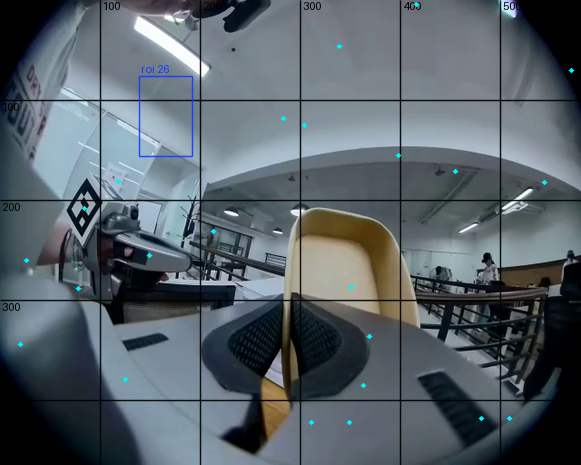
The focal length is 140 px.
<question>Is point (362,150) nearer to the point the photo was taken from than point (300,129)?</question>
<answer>yes</answer>
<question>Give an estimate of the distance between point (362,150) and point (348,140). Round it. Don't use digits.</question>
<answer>seven inches</answer>
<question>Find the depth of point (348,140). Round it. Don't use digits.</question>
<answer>forty-three inches</answer>
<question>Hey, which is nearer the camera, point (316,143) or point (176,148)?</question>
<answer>point (316,143)</answer>
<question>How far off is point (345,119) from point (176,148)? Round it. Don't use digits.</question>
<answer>ninety-nine inches</answer>
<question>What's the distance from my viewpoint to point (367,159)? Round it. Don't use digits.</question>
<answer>forty-three inches</answer>
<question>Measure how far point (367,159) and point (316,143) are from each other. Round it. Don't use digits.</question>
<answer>twenty-one inches</answer>
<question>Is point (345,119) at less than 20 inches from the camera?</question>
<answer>no</answer>
